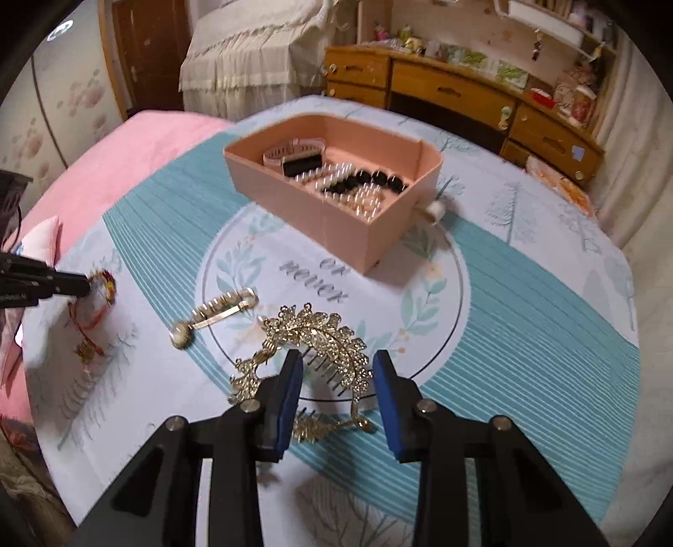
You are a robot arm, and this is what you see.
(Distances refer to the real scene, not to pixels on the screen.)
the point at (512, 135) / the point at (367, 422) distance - 974 millimeters
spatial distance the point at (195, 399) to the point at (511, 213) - 325 millimeters
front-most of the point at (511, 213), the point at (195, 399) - the point at (195, 399)
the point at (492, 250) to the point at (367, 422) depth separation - 68 millimeters
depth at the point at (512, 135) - 614 millimeters
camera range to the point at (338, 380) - 138 millimeters
